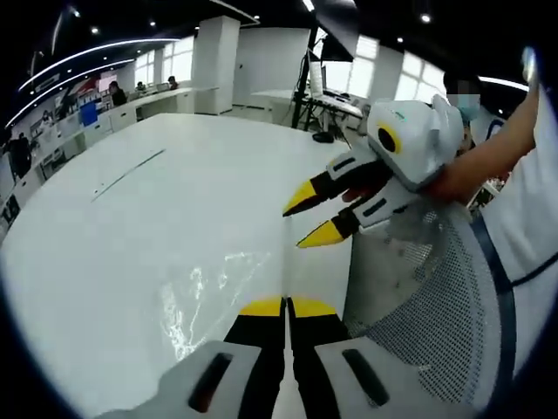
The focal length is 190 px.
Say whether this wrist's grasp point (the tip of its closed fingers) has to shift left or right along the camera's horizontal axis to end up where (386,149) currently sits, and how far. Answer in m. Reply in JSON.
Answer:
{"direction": "right", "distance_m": 0.093}

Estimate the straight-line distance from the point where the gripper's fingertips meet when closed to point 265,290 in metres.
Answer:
0.111

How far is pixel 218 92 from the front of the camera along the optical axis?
3.493 meters

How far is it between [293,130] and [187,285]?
2.358ft

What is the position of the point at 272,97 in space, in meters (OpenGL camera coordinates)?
(-0.130, 1.297, -1.815)

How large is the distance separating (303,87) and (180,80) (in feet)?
16.303

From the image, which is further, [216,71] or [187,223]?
[216,71]

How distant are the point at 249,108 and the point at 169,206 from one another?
4846 mm

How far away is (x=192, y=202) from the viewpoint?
322 mm

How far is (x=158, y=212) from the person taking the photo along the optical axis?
28.8cm

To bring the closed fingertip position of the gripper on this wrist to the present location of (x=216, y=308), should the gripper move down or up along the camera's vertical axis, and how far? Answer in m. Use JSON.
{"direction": "down", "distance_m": 0.068}

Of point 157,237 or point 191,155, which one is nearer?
point 157,237

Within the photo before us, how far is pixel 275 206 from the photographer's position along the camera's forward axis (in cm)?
34.8

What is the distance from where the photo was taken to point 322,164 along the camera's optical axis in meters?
0.521

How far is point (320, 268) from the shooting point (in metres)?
0.258

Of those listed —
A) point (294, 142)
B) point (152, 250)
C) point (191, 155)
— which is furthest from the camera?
point (294, 142)

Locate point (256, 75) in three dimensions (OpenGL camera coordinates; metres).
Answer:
(-0.673, 3.362, -3.633)

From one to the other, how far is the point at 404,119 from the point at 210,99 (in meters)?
4.448

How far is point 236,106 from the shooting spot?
433.5 centimetres

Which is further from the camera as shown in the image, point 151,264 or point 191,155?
point 191,155

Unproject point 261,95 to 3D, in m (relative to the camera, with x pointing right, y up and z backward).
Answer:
(-0.271, 1.372, -1.872)

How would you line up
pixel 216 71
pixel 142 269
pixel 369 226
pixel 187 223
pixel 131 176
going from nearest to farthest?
pixel 369 226 → pixel 142 269 → pixel 187 223 → pixel 131 176 → pixel 216 71

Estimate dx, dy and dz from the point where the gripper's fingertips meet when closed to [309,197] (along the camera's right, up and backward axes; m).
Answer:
(0.031, 0.065, -0.074)

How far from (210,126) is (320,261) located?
0.708 meters

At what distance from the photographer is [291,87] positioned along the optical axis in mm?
3608

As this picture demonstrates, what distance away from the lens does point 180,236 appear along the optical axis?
0.260 m

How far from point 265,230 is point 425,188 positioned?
23.9cm
